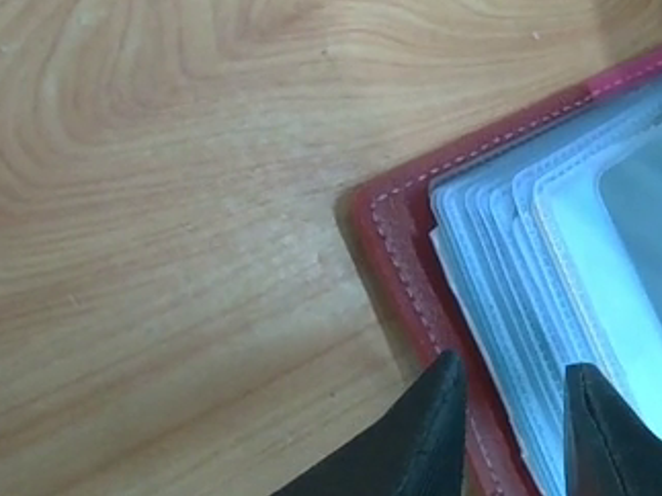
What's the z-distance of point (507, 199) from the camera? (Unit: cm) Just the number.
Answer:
14.7
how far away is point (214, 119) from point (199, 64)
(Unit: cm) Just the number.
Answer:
0.9
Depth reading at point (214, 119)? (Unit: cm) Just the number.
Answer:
15.2
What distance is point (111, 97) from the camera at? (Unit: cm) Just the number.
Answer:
14.7
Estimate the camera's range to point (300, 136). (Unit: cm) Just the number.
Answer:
15.7
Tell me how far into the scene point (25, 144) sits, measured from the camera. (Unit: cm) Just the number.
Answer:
14.3
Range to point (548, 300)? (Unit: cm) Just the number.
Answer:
14.9
